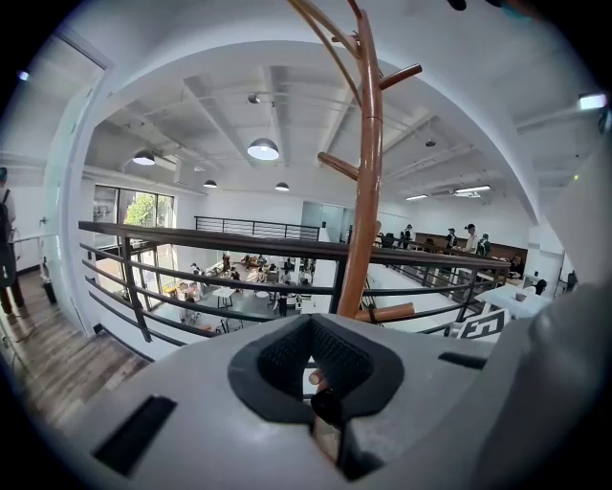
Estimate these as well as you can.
Distance from camera to the surface at (250,214) minus distance to the surface at (355,230): what is it? Use m. Roughly is fine. Format: JSON
Answer:
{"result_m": 5.5}
Find the depth of the pole at (361,221). Use m. Roughly is fine. Format: JSON
Answer:
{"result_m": 0.2}
how far is it the surface at (305,164) to the pole at (361,221)
Use m. Roughly is fine. Format: JSON
Answer:
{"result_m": 5.9}
Tell me which of the surface at (206,219) and the surface at (269,142) sits nearer to the lens. Format: JSON
Answer:
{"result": "surface at (269,142)"}
